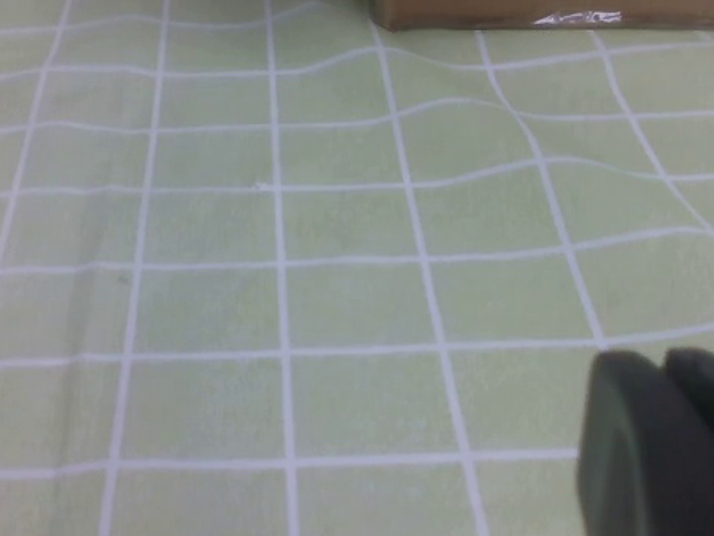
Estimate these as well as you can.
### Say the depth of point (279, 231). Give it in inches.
13 in

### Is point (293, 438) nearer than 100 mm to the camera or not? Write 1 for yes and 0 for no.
0

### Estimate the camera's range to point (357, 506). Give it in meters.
0.26 m

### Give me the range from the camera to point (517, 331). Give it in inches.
12 in

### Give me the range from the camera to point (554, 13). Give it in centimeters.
43 cm

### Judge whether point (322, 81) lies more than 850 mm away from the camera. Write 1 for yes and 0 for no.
0

